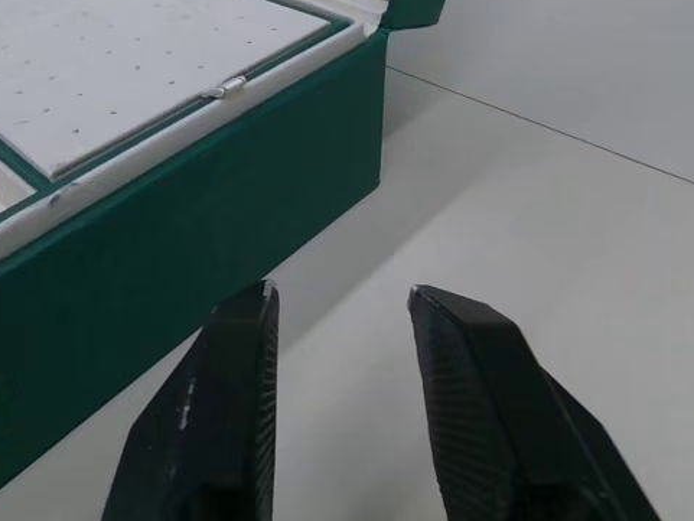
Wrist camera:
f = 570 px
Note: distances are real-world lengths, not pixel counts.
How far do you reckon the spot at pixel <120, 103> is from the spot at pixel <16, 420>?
approximately 8.3 centimeters
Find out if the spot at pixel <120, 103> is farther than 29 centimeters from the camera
no
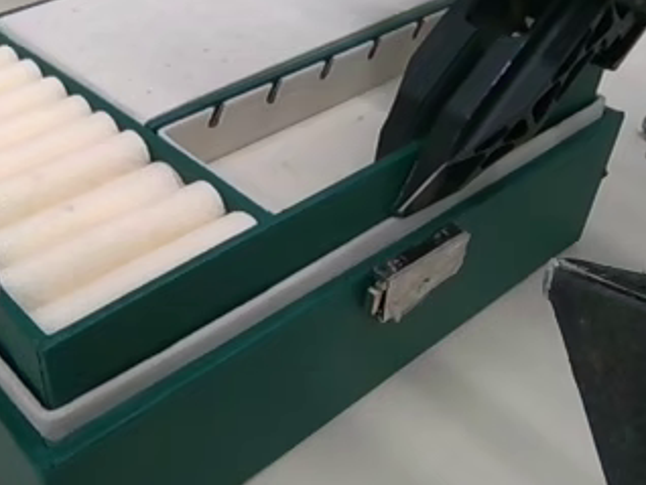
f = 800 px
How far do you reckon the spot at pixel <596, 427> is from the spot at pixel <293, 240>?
approximately 10.8 centimeters
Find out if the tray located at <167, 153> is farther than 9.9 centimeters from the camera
yes
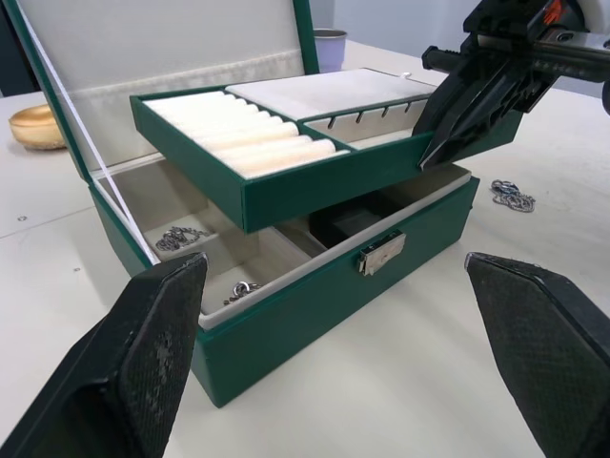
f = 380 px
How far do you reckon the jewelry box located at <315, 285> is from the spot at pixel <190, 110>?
approximately 13.6 centimeters
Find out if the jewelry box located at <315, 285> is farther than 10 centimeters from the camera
yes
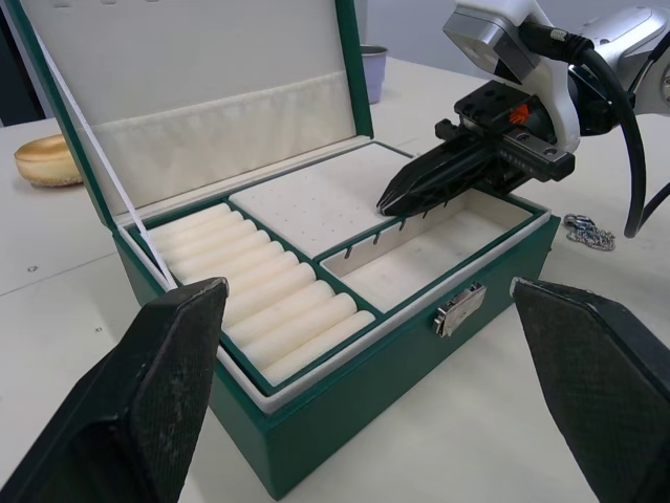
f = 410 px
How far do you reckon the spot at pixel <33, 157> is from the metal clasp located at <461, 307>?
approximately 42.9 centimeters
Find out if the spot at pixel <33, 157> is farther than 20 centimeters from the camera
yes
